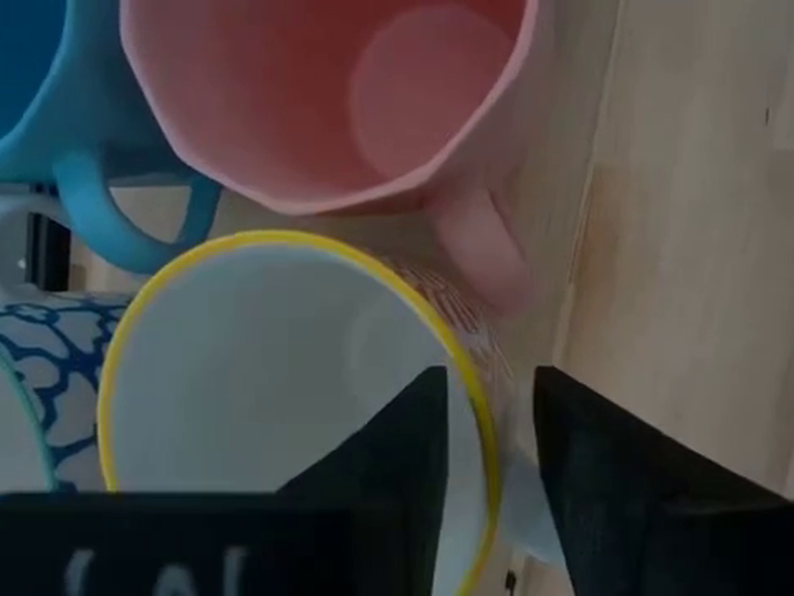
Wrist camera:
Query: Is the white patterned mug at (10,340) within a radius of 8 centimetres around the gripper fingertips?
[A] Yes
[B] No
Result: B
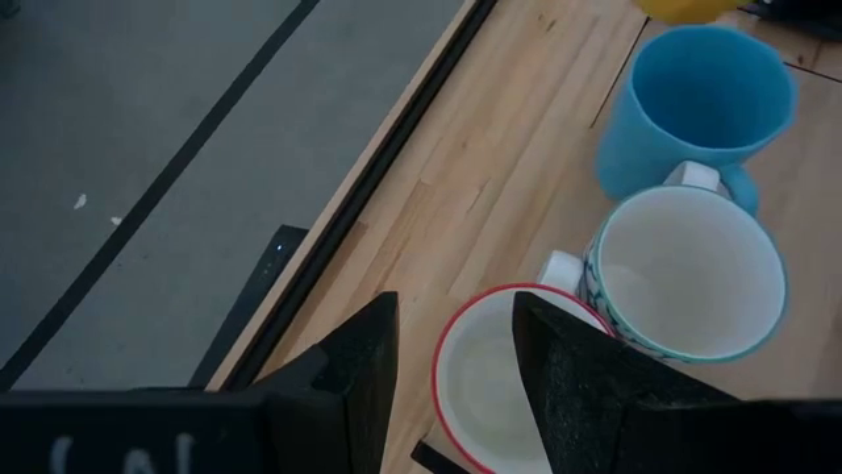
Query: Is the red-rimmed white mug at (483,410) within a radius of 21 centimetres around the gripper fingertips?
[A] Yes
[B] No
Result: A
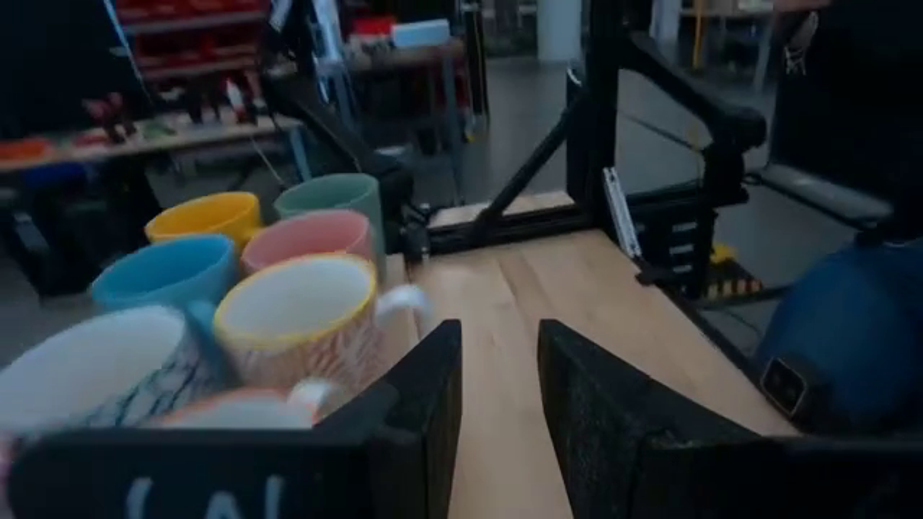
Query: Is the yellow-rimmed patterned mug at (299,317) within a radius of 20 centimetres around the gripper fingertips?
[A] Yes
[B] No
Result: A
